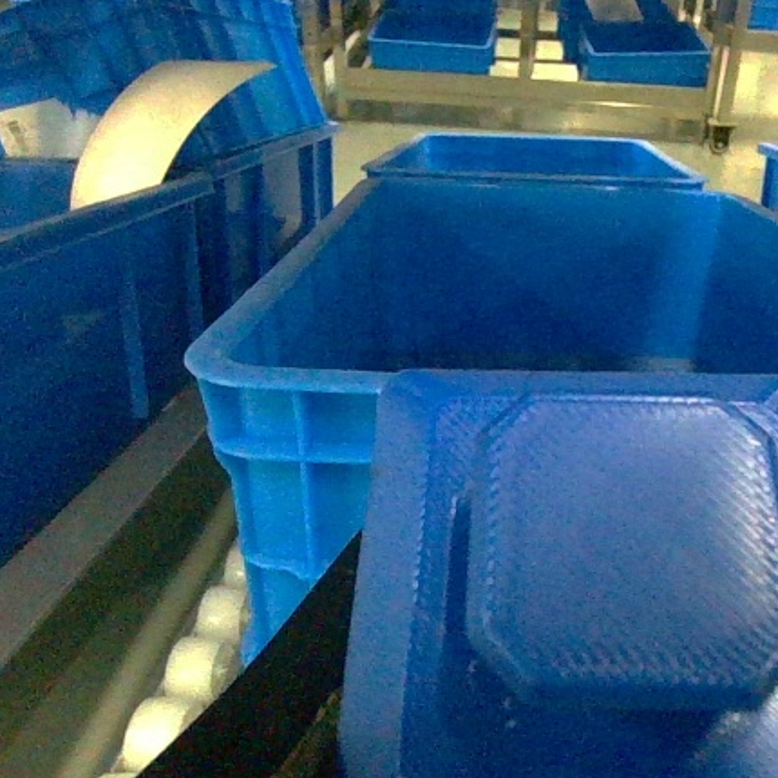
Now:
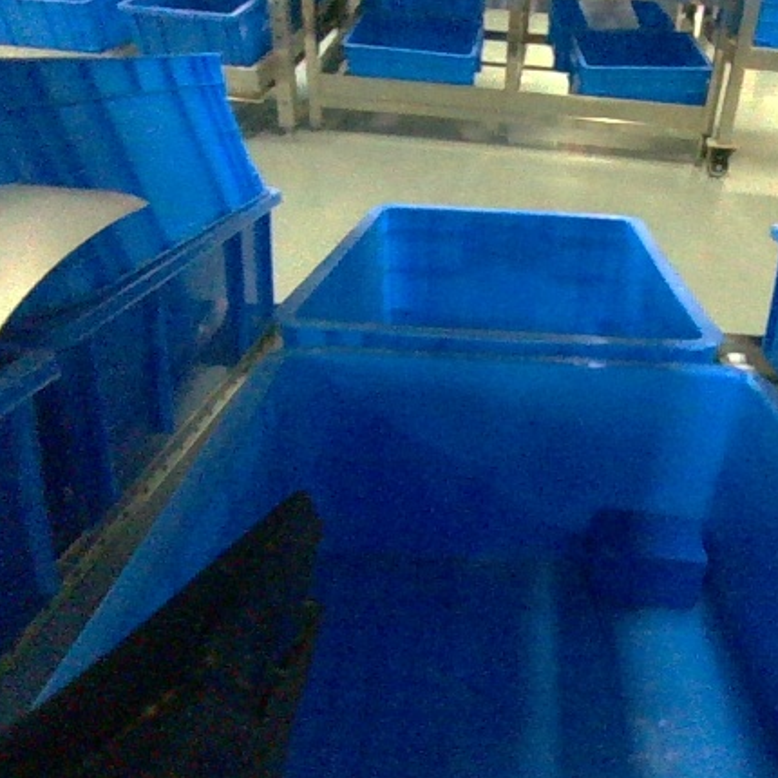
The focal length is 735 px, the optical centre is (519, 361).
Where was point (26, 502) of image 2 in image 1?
[190, 283]
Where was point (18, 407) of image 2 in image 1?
[192, 203]
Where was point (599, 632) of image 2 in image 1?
hidden
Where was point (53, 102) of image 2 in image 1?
[193, 11]
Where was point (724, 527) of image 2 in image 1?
[712, 310]
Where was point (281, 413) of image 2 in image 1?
[377, 218]
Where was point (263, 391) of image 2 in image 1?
[367, 191]
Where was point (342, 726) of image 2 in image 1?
hidden
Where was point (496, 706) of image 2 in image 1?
hidden
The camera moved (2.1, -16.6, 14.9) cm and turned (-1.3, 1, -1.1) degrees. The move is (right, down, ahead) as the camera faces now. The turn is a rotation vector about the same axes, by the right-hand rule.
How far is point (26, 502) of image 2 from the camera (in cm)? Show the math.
Same point in image 1: (190, 283)
Lens distortion: small
Corrected for the turn = (190, 283) rotated by (1.3, -1, 1.1) degrees = (175, 259)
Shift in y = 259 - 502 = -243 px
Pixels from centre = 259 - 361 = -102 px
Depth = (focal length × move down - pixels from centre × move ahead) / shift = (735 × (-16.6) - (-102) × 14.9) / (-243) = (-12201 - (-1519.8)) / (-243) = -10681.2 / (-243) = 44.0 cm
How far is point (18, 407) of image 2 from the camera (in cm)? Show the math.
Same point in image 1: (192, 203)
Lens distortion: small
Corrected for the turn = (192, 203) rotated by (1.3, -1, 1.1) degrees = (178, 178)
Shift in y = 178 - 407 = -229 px
Pixels from centre = 178 - 361 = -183 px
Depth = (focal length × move down - pixels from centre × move ahead) / shift = (735 × (-16.6) - (-183) × 14.9) / (-229) = (-12201 - (-2726.7)) / (-229) = -9474.3 / (-229) = 41.4 cm
